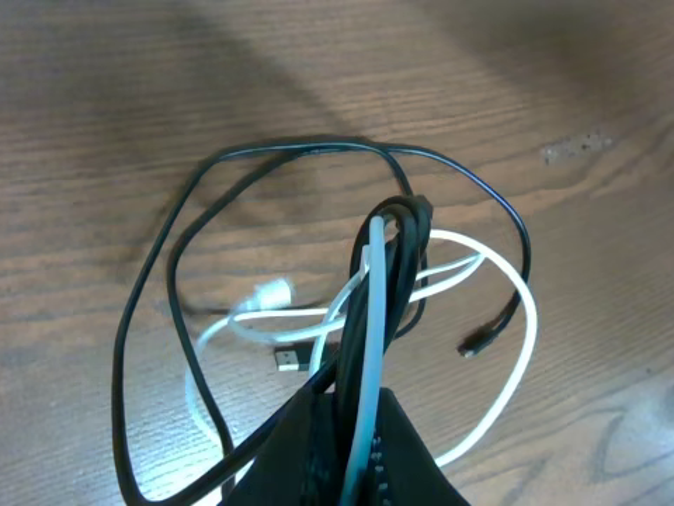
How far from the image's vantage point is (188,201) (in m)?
0.274

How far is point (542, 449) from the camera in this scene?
0.343 meters

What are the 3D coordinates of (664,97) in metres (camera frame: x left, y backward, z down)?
(-0.312, -0.423, -0.147)

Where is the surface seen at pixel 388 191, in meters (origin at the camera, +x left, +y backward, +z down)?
(-0.036, -0.318, -0.042)

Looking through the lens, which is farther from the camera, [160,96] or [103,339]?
[160,96]

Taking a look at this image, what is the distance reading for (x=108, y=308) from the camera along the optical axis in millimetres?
255

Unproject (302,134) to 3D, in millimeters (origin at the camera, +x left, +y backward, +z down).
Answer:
(22, -301, -78)

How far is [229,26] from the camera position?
11.49 inches

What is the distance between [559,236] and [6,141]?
0.381 metres

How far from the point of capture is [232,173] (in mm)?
284

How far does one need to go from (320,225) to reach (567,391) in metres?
0.238

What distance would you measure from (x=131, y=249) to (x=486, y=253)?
0.796 feet

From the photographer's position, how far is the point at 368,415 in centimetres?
7.9

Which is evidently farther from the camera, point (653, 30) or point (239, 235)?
point (653, 30)

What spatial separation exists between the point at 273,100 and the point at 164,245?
11.5cm

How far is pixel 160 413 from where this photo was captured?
25.9cm

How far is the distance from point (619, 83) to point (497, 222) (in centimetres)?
19.5

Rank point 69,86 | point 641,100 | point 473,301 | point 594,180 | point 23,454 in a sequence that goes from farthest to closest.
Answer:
point 641,100 > point 594,180 > point 473,301 > point 69,86 > point 23,454

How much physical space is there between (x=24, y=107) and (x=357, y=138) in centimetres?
19.5

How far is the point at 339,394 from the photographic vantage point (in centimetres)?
8.8

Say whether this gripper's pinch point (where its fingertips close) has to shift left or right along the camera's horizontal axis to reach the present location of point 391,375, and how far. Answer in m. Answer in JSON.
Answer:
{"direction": "right", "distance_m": 0.036}

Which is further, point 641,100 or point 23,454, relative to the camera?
point 641,100

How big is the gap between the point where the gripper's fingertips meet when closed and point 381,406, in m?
0.016

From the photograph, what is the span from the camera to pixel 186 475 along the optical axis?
10.25 inches

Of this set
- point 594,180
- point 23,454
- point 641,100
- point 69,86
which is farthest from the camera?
point 641,100

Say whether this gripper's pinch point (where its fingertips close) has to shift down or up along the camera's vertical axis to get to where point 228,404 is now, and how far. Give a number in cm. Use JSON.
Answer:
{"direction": "down", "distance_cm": 5.6}

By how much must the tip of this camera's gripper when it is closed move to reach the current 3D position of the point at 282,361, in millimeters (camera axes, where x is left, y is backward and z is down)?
(34, -187, 33)
